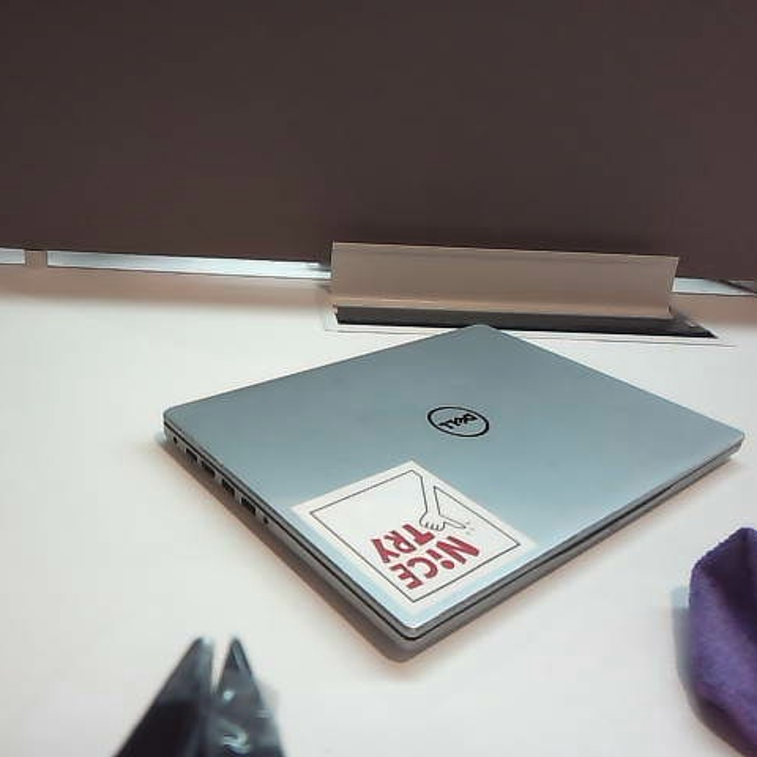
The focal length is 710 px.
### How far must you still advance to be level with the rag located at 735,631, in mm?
That'd be 164 mm.

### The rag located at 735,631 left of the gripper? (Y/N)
N

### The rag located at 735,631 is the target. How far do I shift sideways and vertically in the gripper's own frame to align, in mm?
The gripper should go 208 mm to the right and 175 mm down.

